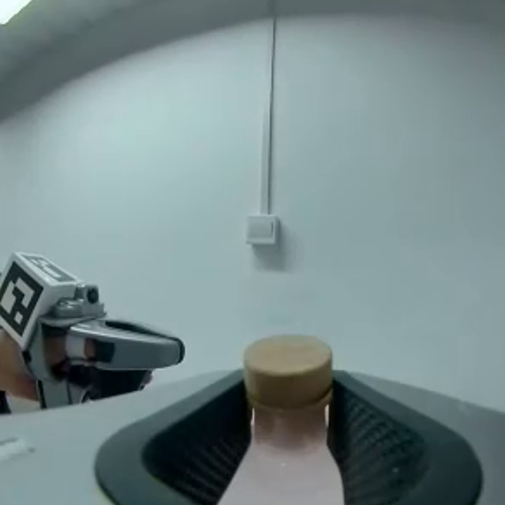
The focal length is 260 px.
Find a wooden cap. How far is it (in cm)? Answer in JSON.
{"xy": [286, 370], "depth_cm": 8.9}
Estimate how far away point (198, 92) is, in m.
0.89
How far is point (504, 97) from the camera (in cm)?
70.6
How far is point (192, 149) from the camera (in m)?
0.87
